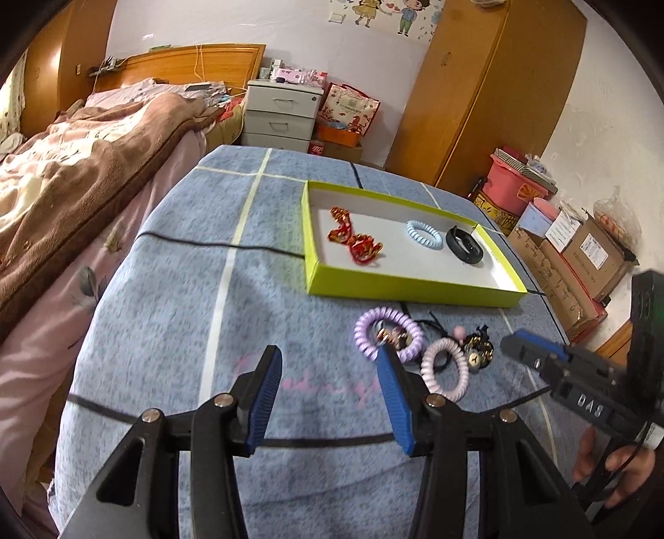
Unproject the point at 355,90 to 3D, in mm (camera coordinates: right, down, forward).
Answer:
(176, -1278, 1307)

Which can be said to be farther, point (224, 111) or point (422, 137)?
point (422, 137)

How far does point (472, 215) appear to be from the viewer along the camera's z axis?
0.45 meters

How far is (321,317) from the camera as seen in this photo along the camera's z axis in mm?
195

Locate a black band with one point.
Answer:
(465, 245)

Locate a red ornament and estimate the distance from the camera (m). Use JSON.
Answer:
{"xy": [355, 241], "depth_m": 0.249}

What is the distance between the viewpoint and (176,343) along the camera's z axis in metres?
0.15

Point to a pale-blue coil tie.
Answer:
(424, 234)

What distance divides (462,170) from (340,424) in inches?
49.34

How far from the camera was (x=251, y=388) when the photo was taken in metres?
0.08

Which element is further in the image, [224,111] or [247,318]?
[224,111]

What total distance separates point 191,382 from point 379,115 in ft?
6.29

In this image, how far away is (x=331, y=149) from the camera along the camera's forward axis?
1492 millimetres

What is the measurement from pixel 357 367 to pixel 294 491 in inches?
3.78

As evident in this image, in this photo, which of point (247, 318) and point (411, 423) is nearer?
point (411, 423)

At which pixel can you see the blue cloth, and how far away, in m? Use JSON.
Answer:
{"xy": [174, 290], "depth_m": 0.170}

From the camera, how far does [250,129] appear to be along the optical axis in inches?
45.02

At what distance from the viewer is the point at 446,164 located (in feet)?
3.30

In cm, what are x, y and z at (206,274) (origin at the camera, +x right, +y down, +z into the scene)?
(-9.8, -0.9, 18.9)

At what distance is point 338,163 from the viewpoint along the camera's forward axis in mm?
431

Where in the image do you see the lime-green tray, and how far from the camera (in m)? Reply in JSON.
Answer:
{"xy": [399, 286], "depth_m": 0.208}

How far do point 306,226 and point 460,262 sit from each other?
21.0 cm
